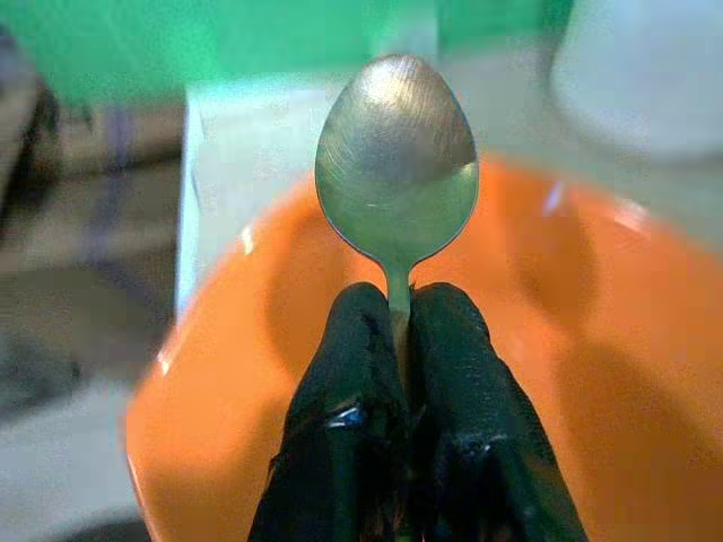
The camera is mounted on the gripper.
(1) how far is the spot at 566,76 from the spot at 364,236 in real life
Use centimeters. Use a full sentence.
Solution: In the real scene, the spot at 364,236 and the spot at 566,76 are separated by 16.3 cm, point to point.
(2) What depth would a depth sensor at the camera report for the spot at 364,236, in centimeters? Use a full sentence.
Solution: In camera coordinates, the spot at 364,236 has a depth of 11.9 cm.
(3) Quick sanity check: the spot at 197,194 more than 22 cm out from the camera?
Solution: Yes.
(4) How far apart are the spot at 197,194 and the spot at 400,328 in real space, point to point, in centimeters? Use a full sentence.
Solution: The distance of the spot at 197,194 from the spot at 400,328 is about 21.0 cm.
